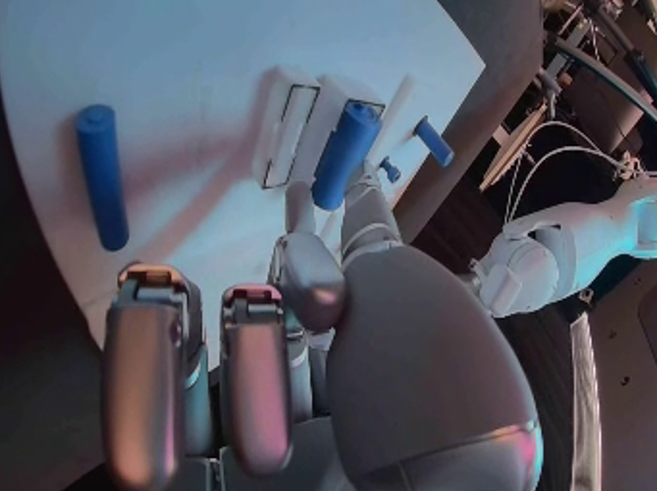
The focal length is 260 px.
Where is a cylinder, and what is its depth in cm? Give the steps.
Pixel: (343, 153)
Endpoints: (326, 145), (361, 163)
Size in pixels = √((361 − 326)² + (163 − 145)²) = 39 px
Real size ≈ 2.3 cm
Distance = focal length × real size ÷ size in pixels = 260 × 2.3 ÷ 39 = 15.3 cm
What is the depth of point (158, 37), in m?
0.062
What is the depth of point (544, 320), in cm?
191.3
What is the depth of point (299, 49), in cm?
10.8
